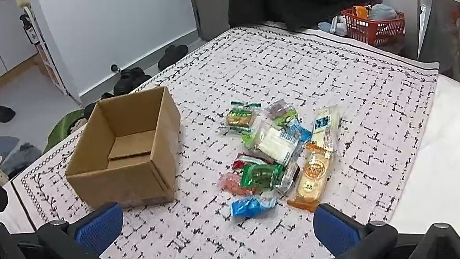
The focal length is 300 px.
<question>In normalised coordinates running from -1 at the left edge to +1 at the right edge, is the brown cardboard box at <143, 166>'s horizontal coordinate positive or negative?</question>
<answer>negative</answer>
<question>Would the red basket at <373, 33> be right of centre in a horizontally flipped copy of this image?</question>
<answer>no</answer>
